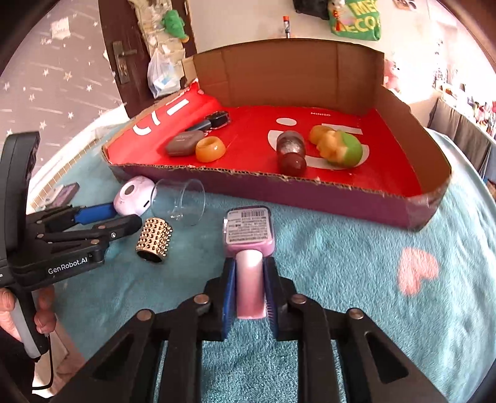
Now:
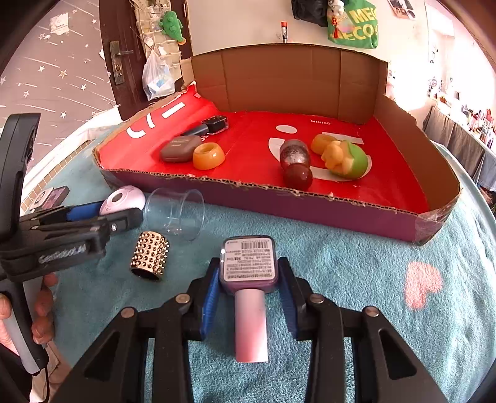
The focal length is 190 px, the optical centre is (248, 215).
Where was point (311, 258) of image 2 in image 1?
[302, 241]
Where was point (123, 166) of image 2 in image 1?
[130, 161]
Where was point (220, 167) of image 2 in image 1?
[221, 159]
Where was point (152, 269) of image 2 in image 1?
[155, 250]
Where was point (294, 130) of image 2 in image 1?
[294, 122]
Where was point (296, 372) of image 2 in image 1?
[284, 349]
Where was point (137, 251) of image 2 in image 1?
[142, 235]
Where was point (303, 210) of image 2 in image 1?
[294, 195]
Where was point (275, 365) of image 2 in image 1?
[264, 342]
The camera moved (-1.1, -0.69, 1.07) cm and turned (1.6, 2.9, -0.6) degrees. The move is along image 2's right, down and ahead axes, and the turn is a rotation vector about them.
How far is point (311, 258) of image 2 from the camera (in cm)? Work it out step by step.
Match in image 1: (302, 241)
Lens distortion: small
With the camera's turn undone = (302, 241) rotated by (-1.6, -2.9, 0.6) degrees = (292, 247)
Shift in x = 292 - 311 = -19 px
Pixels from centre = 292 - 248 = 44 px
Depth = (focal length * move right - pixels from centre * move ahead) / shift = (190 * (-1.1) - 44 * 1.07) / (-19) = (-209 - 47.08) / (-19) = -256.08 / (-19) = 13.5 cm
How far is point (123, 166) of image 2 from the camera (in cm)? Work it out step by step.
Match in image 1: (130, 161)
Lens distortion: too large to triangulate
Depth by eye ≈ 20.3 cm
